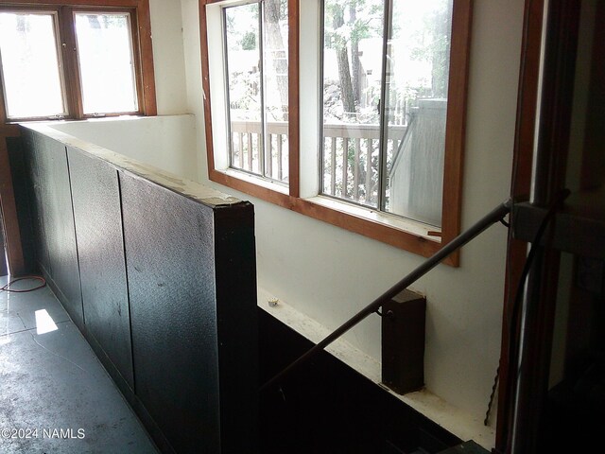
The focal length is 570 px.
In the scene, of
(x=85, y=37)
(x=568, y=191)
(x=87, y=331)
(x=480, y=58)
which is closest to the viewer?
(x=568, y=191)

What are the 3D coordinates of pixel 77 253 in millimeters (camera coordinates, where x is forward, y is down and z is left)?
(2664, 122, 1056)

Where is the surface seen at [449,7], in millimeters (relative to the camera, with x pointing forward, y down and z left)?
(2430, -942, -630)

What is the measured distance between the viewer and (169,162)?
484cm

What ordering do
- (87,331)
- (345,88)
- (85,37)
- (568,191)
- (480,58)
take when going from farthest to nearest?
(85,37) > (345,88) > (87,331) > (480,58) > (568,191)

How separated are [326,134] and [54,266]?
181 centimetres

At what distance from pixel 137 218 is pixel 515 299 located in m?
1.18

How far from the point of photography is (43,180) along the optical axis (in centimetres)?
329

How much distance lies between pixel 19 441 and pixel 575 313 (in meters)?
1.88

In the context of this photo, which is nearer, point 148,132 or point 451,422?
point 451,422

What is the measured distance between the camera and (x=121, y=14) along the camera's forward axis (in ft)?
14.9

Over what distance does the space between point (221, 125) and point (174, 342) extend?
126 inches

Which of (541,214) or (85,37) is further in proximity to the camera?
(85,37)

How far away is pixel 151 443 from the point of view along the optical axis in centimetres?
195

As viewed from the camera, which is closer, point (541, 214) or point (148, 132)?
point (541, 214)

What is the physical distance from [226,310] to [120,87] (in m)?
3.85

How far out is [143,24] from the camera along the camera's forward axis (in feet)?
15.0

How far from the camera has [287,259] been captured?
381 centimetres

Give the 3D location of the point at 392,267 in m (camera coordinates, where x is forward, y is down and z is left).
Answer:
(2.81, 0.20, -0.45)

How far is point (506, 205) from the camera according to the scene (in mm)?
1536

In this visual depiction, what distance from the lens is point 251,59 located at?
4129mm

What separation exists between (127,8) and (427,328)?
3.50 meters

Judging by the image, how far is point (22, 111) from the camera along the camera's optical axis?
426cm
